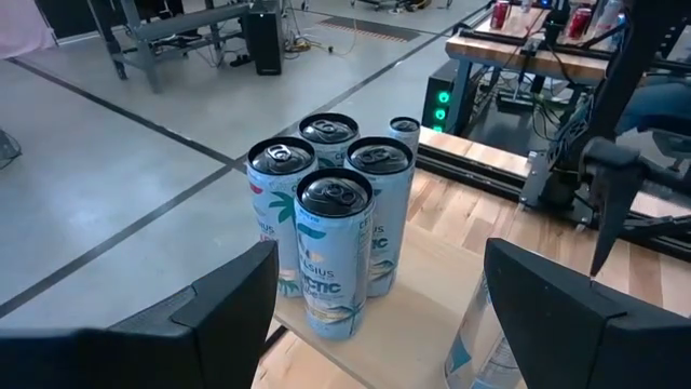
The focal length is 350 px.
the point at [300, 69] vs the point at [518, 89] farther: point at [300, 69]
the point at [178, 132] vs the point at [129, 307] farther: point at [178, 132]
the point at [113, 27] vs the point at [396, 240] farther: point at [113, 27]
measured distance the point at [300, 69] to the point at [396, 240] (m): 3.64
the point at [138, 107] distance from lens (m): 2.92
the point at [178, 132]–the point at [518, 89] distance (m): 2.57
